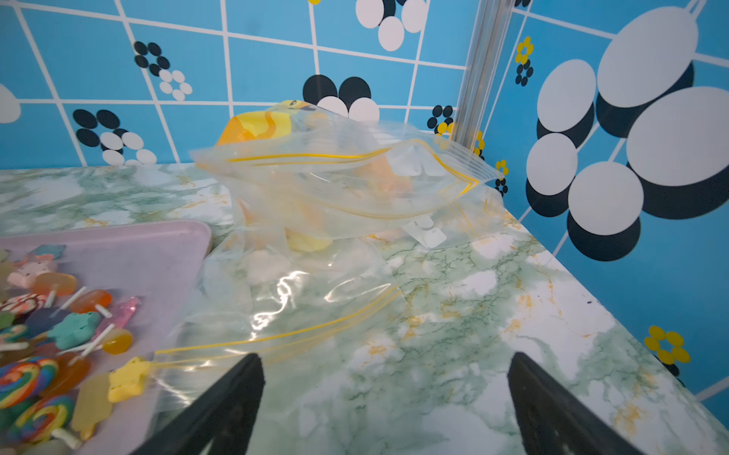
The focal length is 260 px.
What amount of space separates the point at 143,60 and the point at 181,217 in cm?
22.7

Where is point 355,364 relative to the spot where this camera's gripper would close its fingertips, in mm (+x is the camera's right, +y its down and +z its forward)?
(-17, 46, 90)

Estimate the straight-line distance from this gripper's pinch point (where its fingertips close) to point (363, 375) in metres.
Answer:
0.10

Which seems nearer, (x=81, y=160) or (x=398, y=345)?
(x=398, y=345)

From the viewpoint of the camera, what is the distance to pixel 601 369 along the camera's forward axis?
0.647 ft

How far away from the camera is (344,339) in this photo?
19.8 cm

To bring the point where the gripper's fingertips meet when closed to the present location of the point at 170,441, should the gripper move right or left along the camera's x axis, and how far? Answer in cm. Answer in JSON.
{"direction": "left", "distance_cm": 4.8}

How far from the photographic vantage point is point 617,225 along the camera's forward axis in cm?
27.4

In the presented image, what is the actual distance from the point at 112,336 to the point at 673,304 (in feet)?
1.51

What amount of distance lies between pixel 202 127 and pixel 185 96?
0.04m

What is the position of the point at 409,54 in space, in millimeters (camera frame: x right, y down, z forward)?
(50, -262, 423)

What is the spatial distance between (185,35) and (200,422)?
0.45 meters

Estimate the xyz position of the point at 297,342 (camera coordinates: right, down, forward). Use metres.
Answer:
(-0.061, 0.085, 0.192)

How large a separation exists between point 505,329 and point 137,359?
26.8cm

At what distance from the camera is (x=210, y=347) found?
18.1 centimetres

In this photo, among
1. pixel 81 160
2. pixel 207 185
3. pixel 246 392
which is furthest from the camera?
pixel 81 160

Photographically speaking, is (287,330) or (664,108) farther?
(664,108)

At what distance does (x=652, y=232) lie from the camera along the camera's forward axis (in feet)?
0.81

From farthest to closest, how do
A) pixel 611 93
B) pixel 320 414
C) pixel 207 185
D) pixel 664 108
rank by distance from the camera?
pixel 207 185 → pixel 611 93 → pixel 664 108 → pixel 320 414

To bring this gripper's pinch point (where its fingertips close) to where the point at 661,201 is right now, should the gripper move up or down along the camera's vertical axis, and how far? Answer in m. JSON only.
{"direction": "up", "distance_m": 0.069}

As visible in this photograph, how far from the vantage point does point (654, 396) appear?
0.18m

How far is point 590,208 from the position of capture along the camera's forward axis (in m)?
0.30

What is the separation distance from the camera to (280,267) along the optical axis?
243mm

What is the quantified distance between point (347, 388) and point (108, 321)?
7.05 inches

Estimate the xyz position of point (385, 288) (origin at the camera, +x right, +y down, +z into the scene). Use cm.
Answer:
(0.6, 5.7, 23.6)

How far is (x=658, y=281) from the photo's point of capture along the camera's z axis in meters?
0.25

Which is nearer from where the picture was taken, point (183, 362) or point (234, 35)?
point (183, 362)
